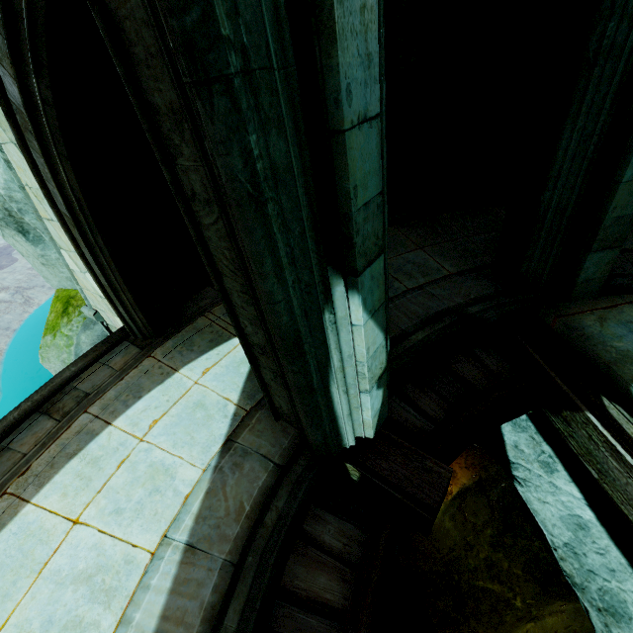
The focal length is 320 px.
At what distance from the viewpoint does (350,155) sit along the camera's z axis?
1495mm

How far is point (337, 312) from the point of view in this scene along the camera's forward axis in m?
2.14

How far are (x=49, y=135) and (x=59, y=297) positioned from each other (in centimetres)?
496

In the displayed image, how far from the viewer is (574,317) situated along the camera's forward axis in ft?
12.8

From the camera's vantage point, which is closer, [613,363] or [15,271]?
[613,363]

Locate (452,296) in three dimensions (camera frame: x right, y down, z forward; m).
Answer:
(1.93, -0.29, 4.48)

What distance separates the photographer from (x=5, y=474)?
3.45m

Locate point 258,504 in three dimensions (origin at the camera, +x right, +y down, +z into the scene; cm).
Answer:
(-51, 166, 279)

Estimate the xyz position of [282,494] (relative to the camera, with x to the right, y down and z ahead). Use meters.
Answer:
(-0.30, 1.55, 2.76)

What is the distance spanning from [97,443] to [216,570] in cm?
207

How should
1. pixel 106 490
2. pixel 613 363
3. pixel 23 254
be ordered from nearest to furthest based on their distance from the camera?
1. pixel 106 490
2. pixel 613 363
3. pixel 23 254

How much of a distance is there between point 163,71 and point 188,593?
3.33 m

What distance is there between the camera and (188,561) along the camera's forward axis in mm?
2555

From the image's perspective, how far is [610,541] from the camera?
3602 mm

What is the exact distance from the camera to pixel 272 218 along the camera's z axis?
152cm

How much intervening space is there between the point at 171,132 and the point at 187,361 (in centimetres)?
332

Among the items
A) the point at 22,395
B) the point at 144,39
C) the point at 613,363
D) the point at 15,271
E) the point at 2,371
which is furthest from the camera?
the point at 15,271

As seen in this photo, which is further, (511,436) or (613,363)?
(511,436)

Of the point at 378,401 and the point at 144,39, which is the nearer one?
the point at 144,39

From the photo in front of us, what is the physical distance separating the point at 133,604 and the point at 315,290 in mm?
2765

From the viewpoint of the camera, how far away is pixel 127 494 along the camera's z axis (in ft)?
10.0

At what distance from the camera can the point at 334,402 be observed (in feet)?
8.64

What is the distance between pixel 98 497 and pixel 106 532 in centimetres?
39
